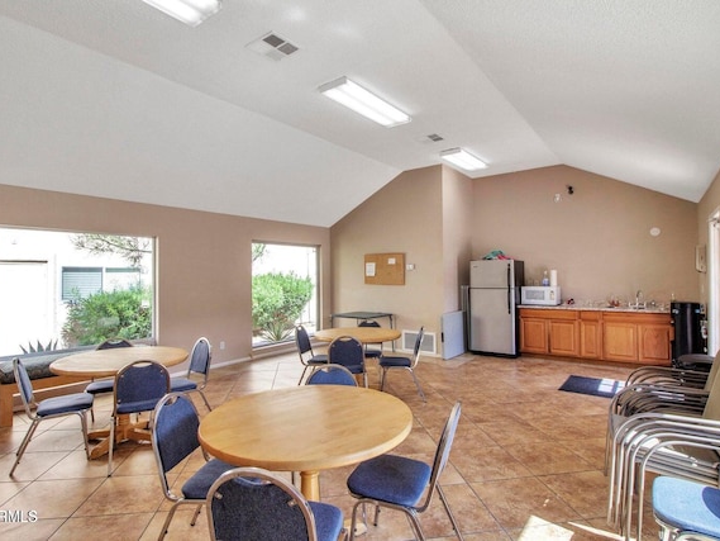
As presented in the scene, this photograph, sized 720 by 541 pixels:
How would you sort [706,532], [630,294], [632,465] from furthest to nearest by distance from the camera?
[630,294] > [632,465] > [706,532]

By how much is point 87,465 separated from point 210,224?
12.1 ft

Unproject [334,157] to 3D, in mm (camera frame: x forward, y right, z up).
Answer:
(5864, -381, 1686)

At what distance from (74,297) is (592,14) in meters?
5.74

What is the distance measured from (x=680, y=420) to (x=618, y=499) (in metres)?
0.50

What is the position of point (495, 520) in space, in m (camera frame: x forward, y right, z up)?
(2.25, 0.77, -1.42)

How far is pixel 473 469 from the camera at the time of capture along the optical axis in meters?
2.83

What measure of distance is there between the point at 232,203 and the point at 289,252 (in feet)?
5.61

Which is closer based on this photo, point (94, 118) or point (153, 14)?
point (153, 14)

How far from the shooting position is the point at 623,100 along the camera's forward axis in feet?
9.82

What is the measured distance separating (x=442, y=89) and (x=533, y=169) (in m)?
3.94

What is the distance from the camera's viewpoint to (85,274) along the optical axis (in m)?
4.88

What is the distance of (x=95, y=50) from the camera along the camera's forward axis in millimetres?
3013

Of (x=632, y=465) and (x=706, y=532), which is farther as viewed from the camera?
(x=632, y=465)

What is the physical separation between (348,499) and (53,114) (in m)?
4.05

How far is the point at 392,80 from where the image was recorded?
135 inches

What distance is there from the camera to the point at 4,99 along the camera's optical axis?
3195 millimetres

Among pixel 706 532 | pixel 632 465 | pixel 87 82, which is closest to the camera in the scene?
pixel 706 532

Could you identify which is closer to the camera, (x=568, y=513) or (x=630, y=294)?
(x=568, y=513)

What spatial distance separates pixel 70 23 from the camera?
2.64m

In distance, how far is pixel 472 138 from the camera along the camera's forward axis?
200 inches

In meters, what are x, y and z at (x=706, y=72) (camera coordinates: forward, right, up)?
(2.24, 1.94, 1.11)

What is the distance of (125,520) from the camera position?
2.24 metres
